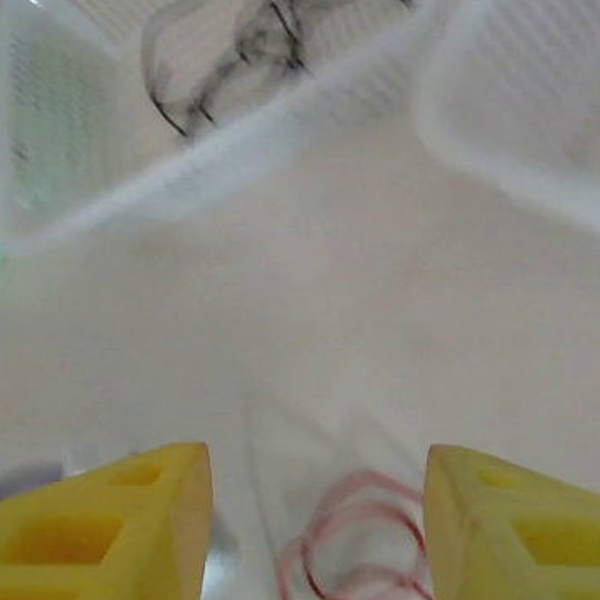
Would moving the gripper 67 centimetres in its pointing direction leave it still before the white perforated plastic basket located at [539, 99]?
No.

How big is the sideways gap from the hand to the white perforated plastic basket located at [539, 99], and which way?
Right by 0.118 metres.

